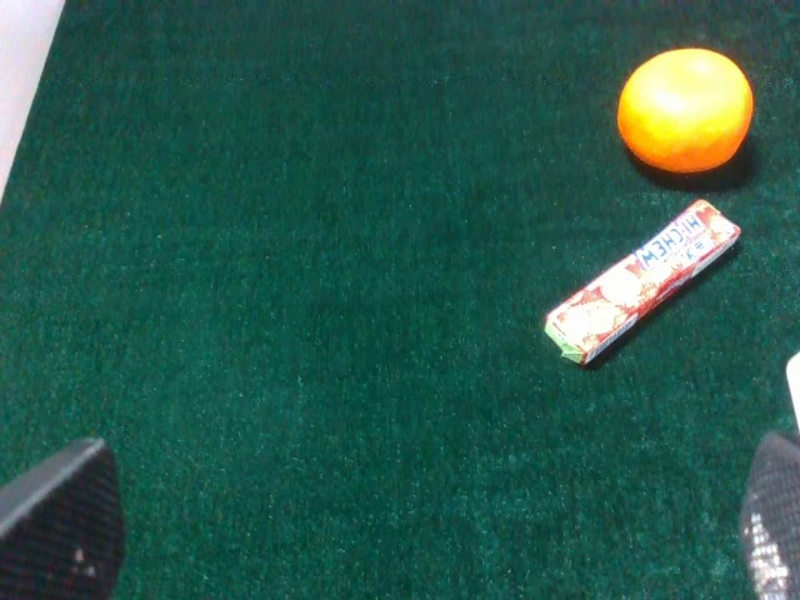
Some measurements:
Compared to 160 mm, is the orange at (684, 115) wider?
No

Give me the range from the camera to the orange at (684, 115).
432 mm

